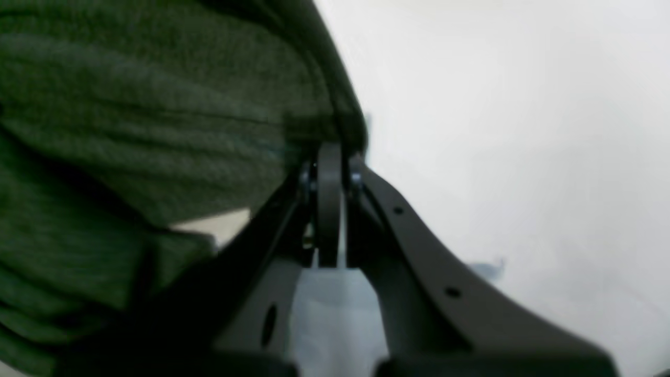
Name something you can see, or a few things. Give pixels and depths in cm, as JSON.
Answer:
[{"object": "t-shirt", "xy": [131, 135], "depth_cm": 10.8}]

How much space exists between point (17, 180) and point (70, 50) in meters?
0.054

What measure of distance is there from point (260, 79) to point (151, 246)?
83 mm

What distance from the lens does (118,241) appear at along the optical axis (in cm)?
11.8

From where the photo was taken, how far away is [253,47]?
4.11 inches

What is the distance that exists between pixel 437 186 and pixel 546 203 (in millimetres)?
62

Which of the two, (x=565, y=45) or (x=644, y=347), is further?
(x=644, y=347)

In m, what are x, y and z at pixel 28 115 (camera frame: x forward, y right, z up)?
(0.105, -0.114, 0.027)

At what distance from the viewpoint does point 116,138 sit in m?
0.108

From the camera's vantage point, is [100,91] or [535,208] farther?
[535,208]

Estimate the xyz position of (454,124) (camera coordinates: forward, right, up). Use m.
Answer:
(0.128, 0.053, 0.029)

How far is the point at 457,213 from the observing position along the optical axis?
0.145 meters

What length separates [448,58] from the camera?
0.117 meters

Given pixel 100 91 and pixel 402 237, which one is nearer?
pixel 402 237

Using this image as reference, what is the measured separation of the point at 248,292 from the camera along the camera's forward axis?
0.057 meters

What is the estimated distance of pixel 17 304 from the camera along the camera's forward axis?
0.120m

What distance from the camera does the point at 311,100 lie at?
11.1 cm

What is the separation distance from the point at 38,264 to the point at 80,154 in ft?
0.165
